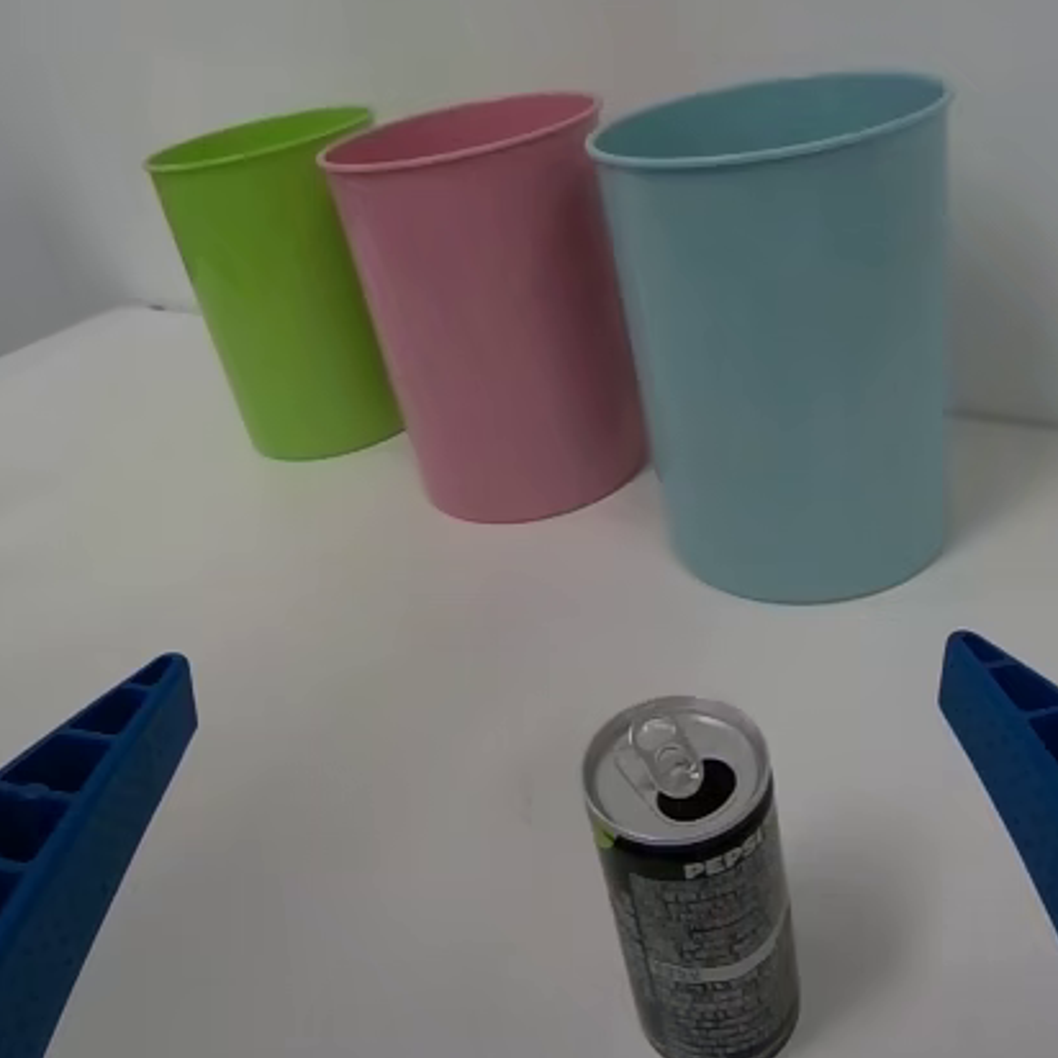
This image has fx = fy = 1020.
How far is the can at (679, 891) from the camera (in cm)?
28.2
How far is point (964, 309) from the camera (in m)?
0.585
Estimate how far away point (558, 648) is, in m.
0.490
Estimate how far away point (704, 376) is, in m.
0.448
